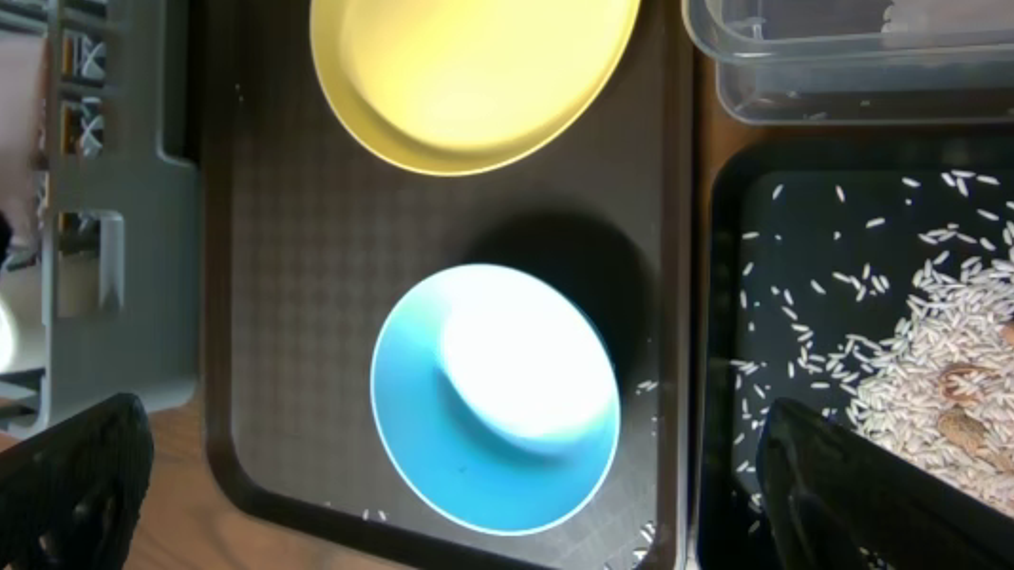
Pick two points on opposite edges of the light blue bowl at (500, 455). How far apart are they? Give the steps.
Real size ≈ 11.7 cm
Edges: (373, 399), (618, 399)
Size in the image = 618 − 373 = 245 px
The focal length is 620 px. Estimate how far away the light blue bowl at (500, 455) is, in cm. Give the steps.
Distance from the camera = focal length × real size / size in the image = 620 × 11.7 / 245 = 29.6 cm
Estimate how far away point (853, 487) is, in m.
0.073
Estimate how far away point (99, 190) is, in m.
0.365
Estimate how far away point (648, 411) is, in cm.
28.7
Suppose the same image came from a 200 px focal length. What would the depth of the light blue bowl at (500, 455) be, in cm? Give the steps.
Distance from the camera = focal length × real size / size in the image = 200 × 11.7 / 245 = 9.6 cm
